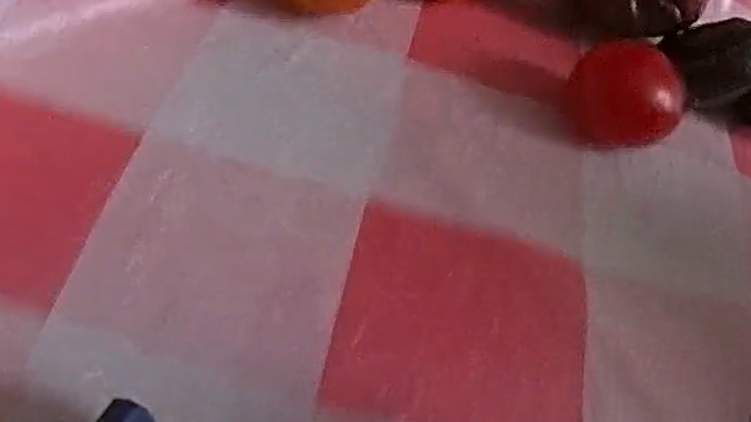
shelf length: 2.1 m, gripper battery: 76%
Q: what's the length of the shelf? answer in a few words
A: 2.1 m
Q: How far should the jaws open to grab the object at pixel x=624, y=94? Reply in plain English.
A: Close to 3.6cm.
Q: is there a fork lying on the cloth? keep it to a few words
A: no, no fork in view
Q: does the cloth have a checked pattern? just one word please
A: yes
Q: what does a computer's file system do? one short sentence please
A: it organizes how files are stored and found on a drive.
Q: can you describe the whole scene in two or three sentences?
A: a red, pink and whitish checked cloth fills most of the view, seen from above at an angle. a shiny round red item sits near the upper right beside some dark objects, and part of something orange shows at the top edge. a small dark blue object pokes in at the bottom left.
